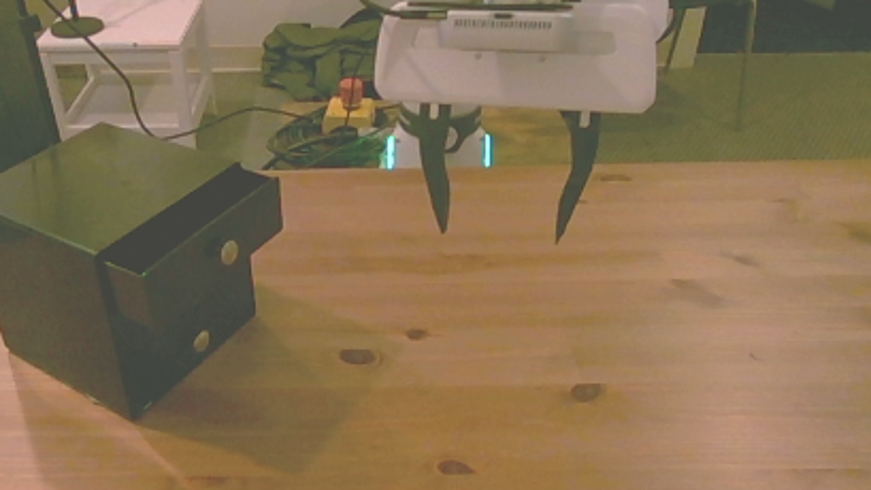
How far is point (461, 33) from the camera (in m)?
0.599
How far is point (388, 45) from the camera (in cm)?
61.2
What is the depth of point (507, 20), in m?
0.571
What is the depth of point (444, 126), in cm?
62.3
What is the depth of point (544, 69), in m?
0.583
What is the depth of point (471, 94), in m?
0.604
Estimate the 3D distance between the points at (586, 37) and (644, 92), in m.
0.054
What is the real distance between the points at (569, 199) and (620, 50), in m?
0.109
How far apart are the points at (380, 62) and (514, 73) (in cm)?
9.8
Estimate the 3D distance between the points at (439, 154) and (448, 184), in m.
0.024
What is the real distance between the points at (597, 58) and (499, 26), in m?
0.071
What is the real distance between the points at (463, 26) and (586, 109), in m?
0.105
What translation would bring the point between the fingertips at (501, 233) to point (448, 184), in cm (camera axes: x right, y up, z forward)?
-4.2, 3.7, -0.6
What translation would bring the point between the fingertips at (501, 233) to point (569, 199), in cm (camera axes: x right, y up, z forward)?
4.2, 2.5, -3.3
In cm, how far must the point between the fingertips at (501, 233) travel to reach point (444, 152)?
7.7
